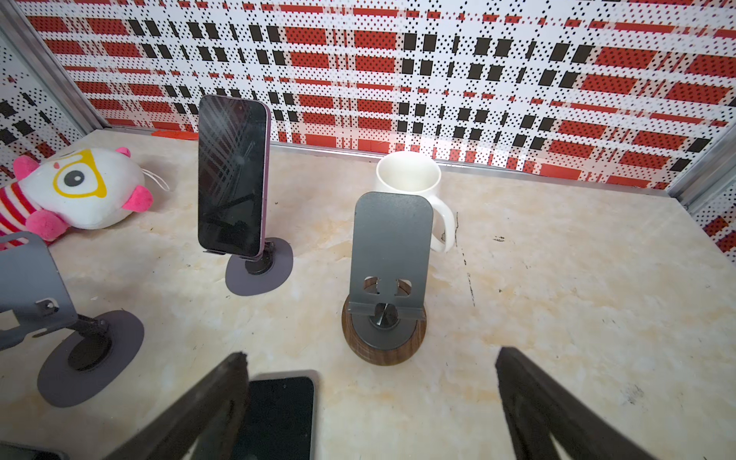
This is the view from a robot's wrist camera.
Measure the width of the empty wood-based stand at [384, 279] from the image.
My estimate is 2.6 inches.
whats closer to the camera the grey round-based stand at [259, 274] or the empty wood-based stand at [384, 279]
The empty wood-based stand is closer to the camera.
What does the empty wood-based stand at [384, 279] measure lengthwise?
My estimate is 6.3 inches.
